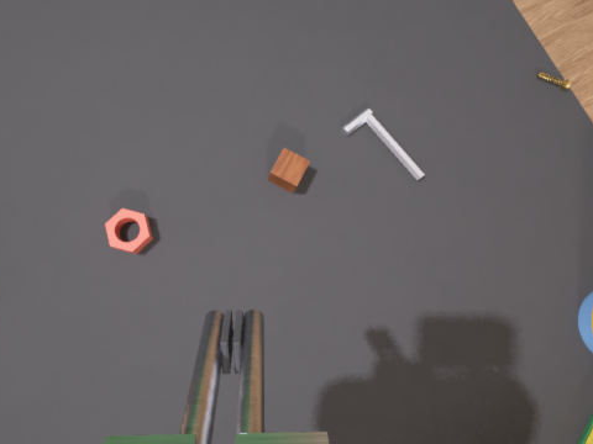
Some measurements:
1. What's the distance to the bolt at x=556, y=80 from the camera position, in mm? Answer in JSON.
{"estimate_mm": 449}
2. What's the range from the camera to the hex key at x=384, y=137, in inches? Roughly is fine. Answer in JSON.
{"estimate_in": 16}
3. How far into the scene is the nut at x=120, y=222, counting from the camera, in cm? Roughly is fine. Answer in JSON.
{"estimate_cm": 36}
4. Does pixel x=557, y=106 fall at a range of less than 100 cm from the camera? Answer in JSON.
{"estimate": true}
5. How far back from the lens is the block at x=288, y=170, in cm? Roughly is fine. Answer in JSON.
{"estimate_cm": 37}
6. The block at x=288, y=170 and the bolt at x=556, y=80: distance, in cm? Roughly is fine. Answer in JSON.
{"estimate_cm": 28}
